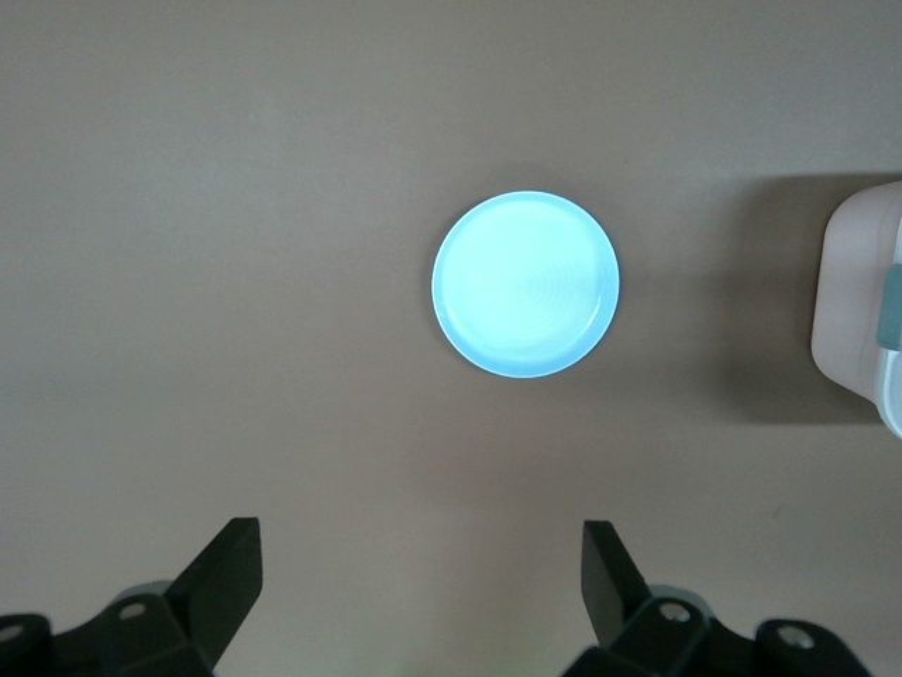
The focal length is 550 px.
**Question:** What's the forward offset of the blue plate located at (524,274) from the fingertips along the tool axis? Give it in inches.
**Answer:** approximately 15.8 in

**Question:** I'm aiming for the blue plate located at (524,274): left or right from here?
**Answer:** right

